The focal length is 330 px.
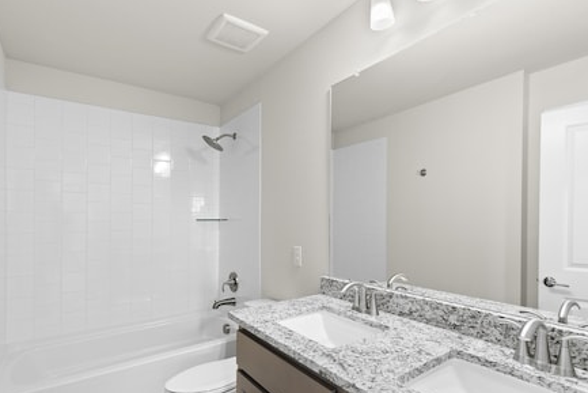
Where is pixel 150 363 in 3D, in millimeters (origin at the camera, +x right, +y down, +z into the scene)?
(-899, 1064, 2065)

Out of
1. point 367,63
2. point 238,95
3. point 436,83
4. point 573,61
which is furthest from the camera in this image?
point 238,95

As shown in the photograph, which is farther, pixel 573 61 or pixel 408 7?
pixel 408 7

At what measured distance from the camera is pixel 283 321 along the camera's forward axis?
1354 mm

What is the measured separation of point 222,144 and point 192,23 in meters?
1.32

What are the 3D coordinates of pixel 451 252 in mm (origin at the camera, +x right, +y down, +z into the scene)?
(612, 218, 1221)

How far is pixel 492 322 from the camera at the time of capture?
0.98 metres

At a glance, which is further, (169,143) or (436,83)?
(169,143)

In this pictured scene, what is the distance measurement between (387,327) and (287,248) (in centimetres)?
108

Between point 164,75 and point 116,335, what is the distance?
2.03m

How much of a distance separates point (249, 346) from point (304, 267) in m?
0.76

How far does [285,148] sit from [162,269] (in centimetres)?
160

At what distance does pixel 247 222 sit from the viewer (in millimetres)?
2701

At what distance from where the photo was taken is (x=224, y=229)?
3.11 m

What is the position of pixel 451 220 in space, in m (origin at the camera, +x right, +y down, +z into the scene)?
(0.61, 0.10, 1.23)

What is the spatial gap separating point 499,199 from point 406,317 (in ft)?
1.89

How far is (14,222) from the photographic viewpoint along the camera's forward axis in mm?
2418

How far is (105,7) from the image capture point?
6.26 feet

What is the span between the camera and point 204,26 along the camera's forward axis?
2.03 meters

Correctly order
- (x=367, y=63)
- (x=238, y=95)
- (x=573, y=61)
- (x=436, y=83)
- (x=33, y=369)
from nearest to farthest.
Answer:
(x=573, y=61)
(x=436, y=83)
(x=367, y=63)
(x=33, y=369)
(x=238, y=95)

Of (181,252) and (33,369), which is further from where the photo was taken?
(181,252)

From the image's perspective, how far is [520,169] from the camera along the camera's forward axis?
3.39 feet

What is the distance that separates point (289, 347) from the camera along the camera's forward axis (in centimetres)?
101
